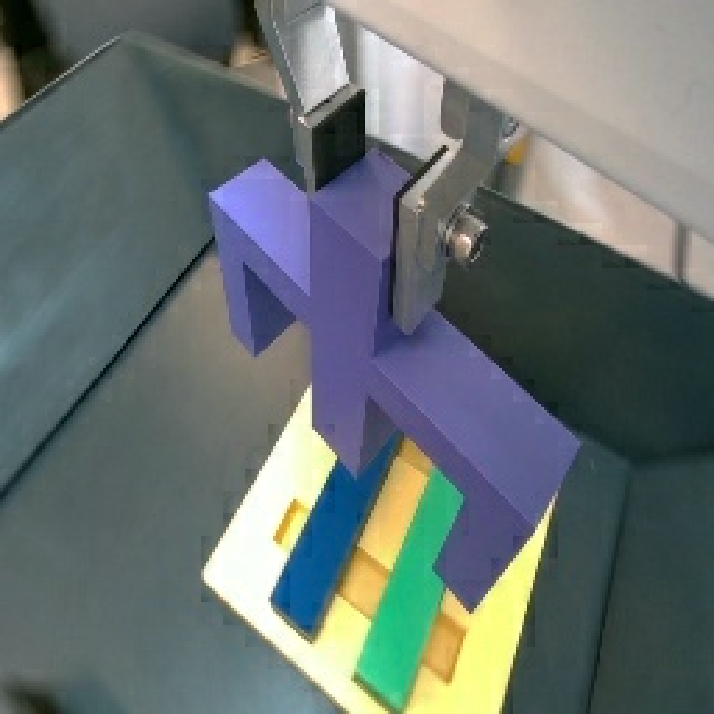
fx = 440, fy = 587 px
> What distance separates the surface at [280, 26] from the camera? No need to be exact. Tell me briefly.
About 5 inches from the camera.
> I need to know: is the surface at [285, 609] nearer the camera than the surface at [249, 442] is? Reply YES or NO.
YES
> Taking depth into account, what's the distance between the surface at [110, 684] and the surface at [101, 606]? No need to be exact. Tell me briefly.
2 inches or so.
